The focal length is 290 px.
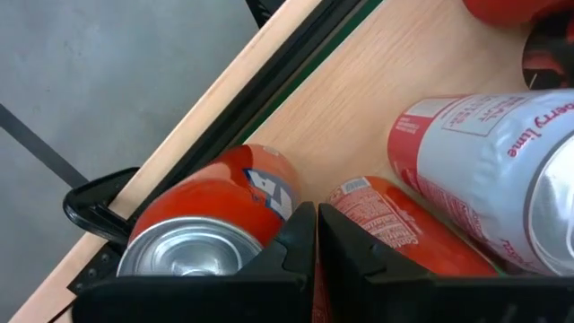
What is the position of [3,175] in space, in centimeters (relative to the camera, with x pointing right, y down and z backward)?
(-116.1, 4.5, -116.7)

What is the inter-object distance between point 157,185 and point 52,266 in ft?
4.701

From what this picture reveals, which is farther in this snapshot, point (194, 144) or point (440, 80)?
point (194, 144)

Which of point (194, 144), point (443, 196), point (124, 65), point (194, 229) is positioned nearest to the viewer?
point (194, 229)

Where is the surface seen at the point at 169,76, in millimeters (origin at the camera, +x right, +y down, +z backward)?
(-439, -319, -1055)

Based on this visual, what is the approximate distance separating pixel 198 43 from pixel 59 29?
0.507 meters

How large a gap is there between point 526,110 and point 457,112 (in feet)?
0.113

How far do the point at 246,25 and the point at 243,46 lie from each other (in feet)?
0.233

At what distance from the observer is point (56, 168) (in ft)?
3.770

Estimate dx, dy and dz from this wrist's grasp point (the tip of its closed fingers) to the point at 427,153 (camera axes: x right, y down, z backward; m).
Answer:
(0.056, -0.024, -0.029)

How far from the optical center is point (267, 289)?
0.112 ft

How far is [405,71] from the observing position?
19.2 centimetres

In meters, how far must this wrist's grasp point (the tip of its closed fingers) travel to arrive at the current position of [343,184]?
0.092

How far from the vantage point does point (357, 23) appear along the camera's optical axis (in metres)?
0.190

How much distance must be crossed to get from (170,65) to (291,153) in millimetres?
1007

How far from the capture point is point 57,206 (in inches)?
46.80

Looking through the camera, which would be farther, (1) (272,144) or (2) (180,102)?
(2) (180,102)

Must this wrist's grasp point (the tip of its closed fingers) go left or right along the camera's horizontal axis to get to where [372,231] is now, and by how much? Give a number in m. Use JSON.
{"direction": "right", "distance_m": 0.026}

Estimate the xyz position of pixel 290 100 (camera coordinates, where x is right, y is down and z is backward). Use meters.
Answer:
(0.000, -0.043, -0.199)

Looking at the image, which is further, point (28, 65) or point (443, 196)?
point (28, 65)

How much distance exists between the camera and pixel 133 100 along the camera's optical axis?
3.540 feet

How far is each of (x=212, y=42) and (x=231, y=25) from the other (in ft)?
0.300

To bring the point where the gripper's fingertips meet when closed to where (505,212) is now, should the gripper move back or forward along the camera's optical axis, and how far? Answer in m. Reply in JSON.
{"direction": "back", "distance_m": 0.019}

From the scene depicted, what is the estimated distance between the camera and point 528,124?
0.296ft

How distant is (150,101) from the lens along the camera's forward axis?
1.077 m

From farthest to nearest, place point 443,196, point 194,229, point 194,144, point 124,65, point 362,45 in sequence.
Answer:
point 124,65 > point 194,144 > point 362,45 > point 443,196 > point 194,229

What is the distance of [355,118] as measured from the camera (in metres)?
0.200
